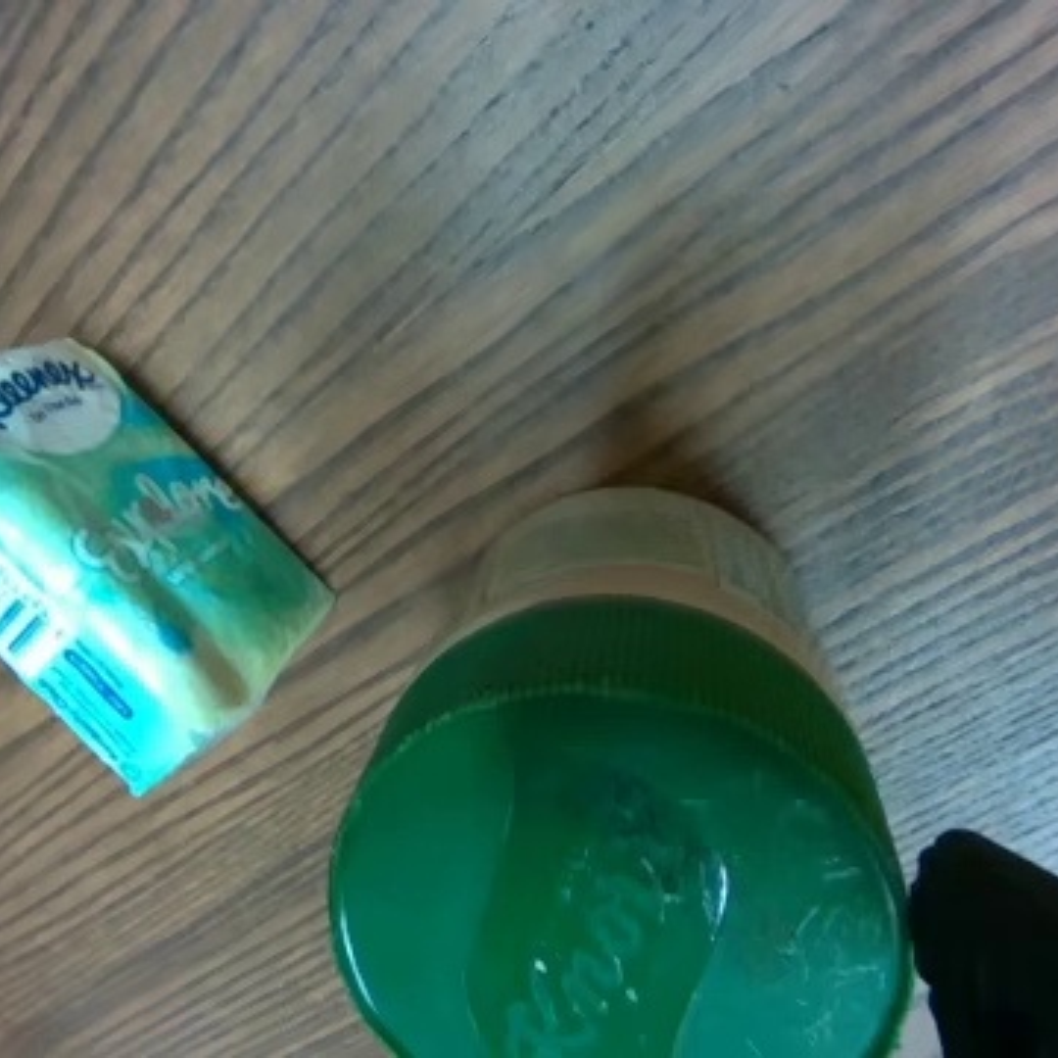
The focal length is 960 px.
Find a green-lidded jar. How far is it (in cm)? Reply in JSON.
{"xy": [621, 886], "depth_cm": 10.1}
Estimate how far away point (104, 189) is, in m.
0.18
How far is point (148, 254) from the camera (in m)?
0.18
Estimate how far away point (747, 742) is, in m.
0.09
